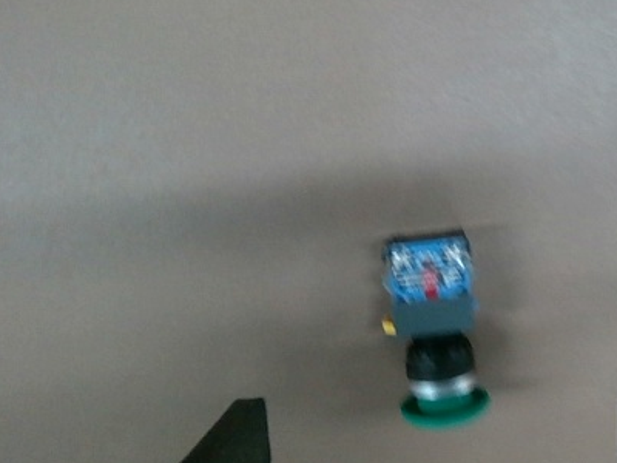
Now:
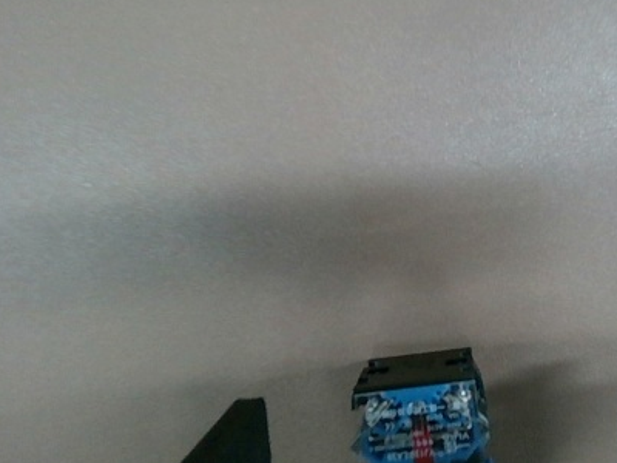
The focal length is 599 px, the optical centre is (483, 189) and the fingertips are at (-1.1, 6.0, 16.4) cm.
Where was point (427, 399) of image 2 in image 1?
[433, 252]
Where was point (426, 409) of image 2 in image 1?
[433, 259]
